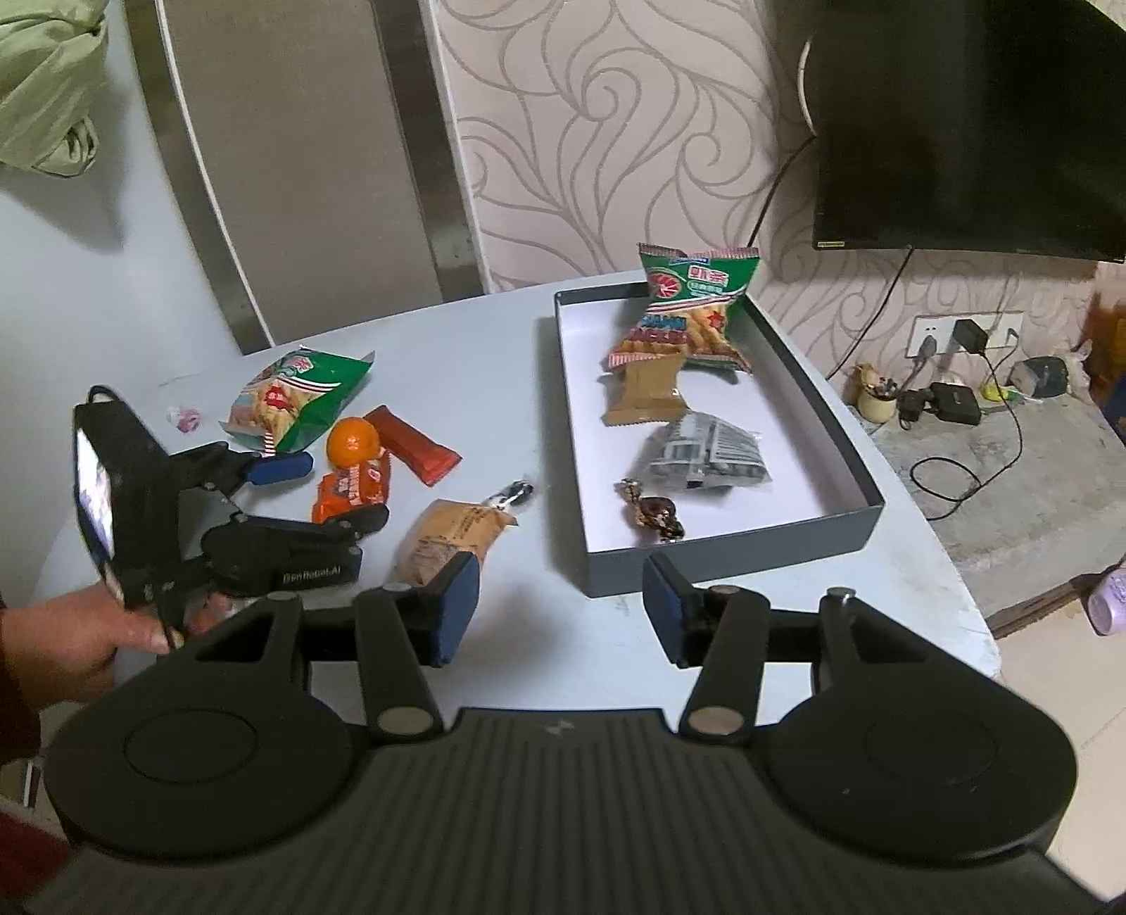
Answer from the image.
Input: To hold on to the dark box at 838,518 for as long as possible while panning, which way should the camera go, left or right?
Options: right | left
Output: right
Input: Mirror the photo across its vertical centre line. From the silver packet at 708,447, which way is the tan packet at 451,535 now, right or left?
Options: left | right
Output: right
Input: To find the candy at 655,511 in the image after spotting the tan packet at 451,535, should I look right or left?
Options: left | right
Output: right
